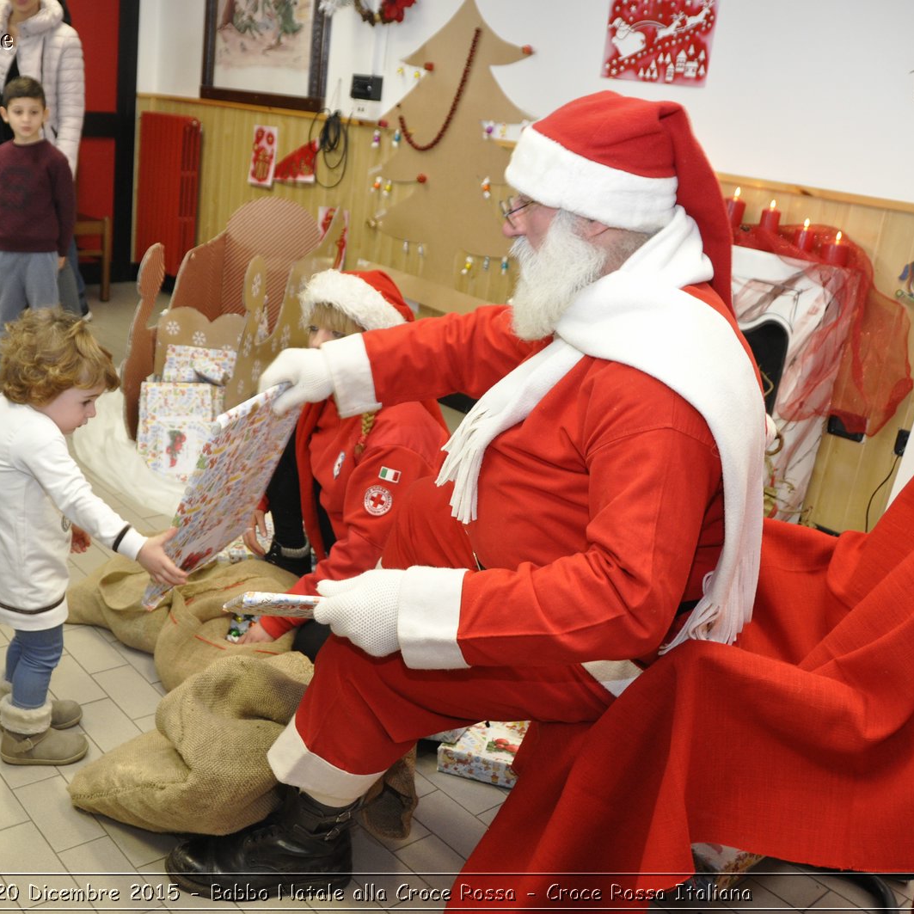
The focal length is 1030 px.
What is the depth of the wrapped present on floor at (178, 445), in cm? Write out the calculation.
Edge pixels: (137, 437), (209, 437)
Actual size ≈ 27.9 cm
Apparent size = 209 - 137 = 72 px
Distance = focal length × actual size / apparent size = 1030 × 27.9 / 72 = 399.1 cm
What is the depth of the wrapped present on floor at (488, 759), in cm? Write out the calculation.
Edge pixels: (437, 752), (517, 752)
Actual size ≈ 18.9 cm
Apparent size = 517 - 437 = 80 px
Distance = focal length × actual size / apparent size = 1030 × 18.9 / 80 = 243.3 cm
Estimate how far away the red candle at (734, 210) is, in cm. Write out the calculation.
Edge pixels: (735, 187), (740, 228)
Actual size ≈ 15.7 cm
Apparent size = √((740 - 735)² + (228 - 187)²) = 41 px
Distance = focal length × actual size / apparent size = 1030 × 15.7 / 41 = 394.4 cm
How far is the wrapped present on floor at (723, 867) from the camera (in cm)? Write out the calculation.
Edge pixels: (692, 844), (764, 859)
Actual size ≈ 14.9 cm
Apparent size = √((764 - 692)² + (859 - 844)²) = 74 px
Distance = focal length × actual size / apparent size = 1030 × 14.9 / 74 = 207.4 cm
